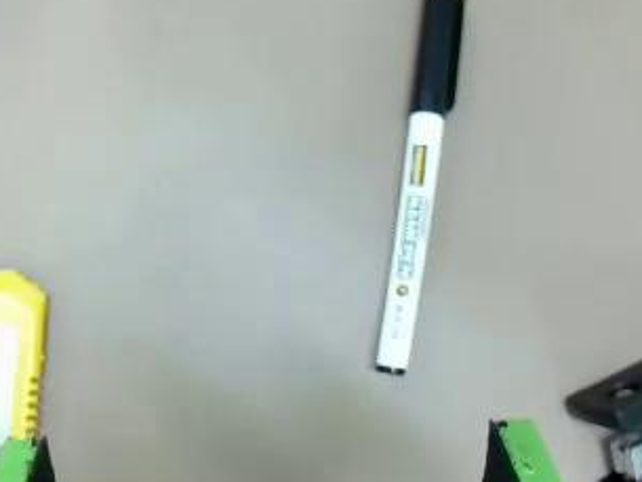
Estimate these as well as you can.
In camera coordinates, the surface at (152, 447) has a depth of 0.233m.
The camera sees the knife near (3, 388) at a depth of 0.223m.
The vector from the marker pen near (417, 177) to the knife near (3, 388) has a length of 0.152m.
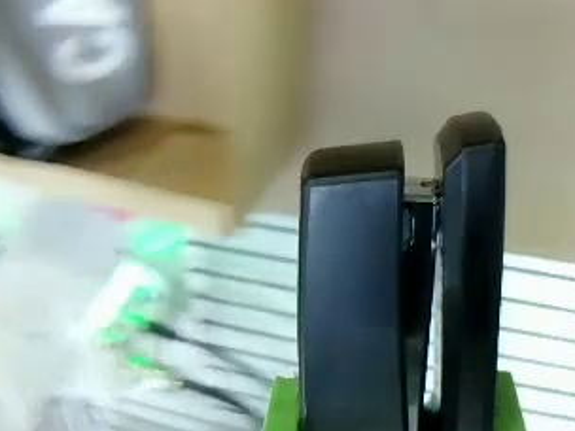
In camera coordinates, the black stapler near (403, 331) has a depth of 0.110m.
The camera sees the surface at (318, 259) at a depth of 0.109m.
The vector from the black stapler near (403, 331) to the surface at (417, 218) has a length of 0.019m.
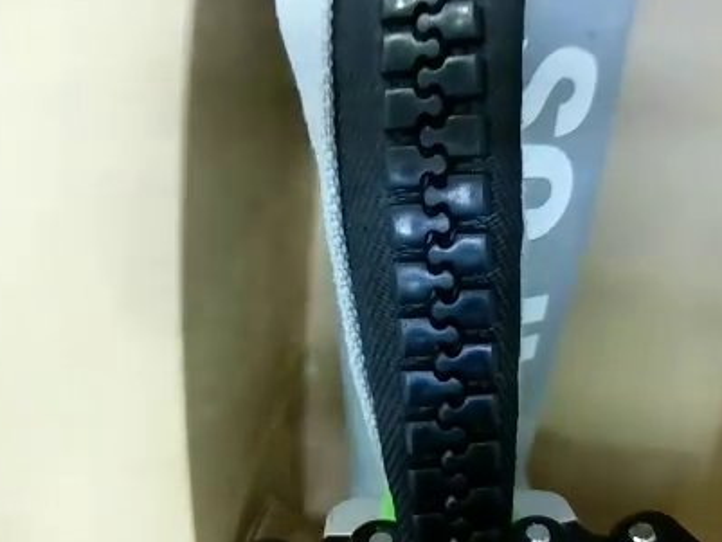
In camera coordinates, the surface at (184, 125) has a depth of 0.138m.
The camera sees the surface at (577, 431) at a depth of 0.218m.
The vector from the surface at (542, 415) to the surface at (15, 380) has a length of 0.173m.
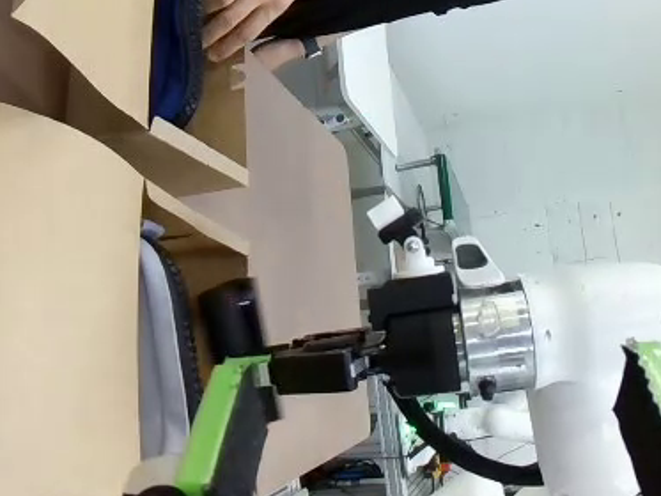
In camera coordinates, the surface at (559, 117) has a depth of 3.355m.
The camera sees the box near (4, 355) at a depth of 0.304m.
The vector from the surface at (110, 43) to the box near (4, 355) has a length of 0.217m.
